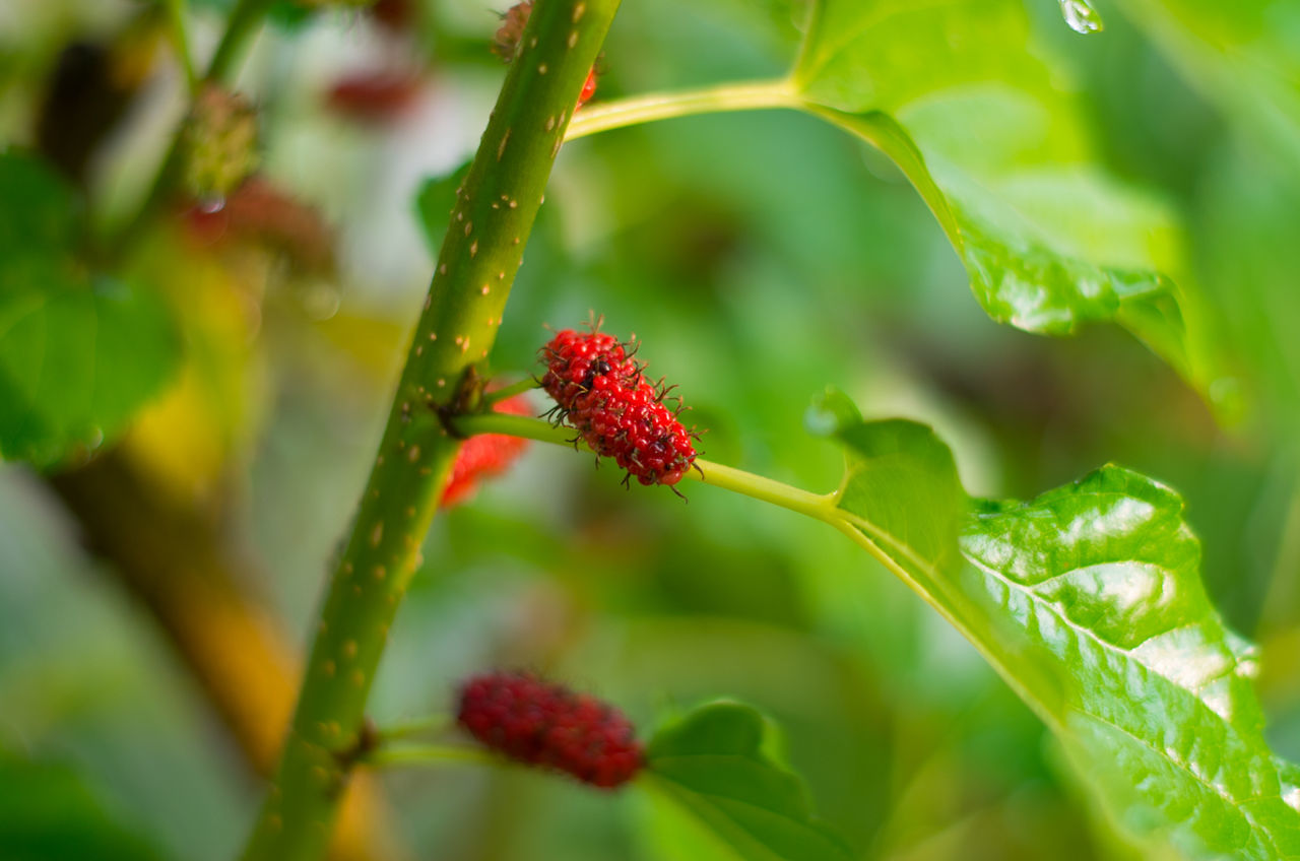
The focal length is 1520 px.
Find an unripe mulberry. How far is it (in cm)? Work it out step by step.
Location: (550, 727)
Edges: (460, 693), (641, 762)
Size in pixels = √((641 − 460)² + (762 − 693)²) = 194 px
True size ≈ 2.3 cm
Distance from the camera = focal length × true size ÷ size in pixels = 1520 × 2.3 ÷ 194 = 18.0 cm
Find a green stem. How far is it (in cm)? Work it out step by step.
Location: (701, 475)
Edges: (459, 417), (836, 509)
Size in pixels = √((836 − 459)² + (509 − 417)²) = 388 px
True size ≈ 3.9 cm
Distance from the camera = focal length × true size ÷ size in pixels = 1520 × 3.9 ÷ 388 = 15.3 cm
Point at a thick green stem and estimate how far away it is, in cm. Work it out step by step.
Location: (681, 106)
Edges: (570, 124), (793, 90)
Size in pixels = √((793 − 570)² + (124 − 90)²) = 226 px
True size ≈ 2.7 cm
Distance from the camera = focal length × true size ÷ size in pixels = 1520 × 2.7 ÷ 226 = 18.2 cm
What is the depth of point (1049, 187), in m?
0.229
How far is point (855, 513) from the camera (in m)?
0.162
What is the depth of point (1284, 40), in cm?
22.2
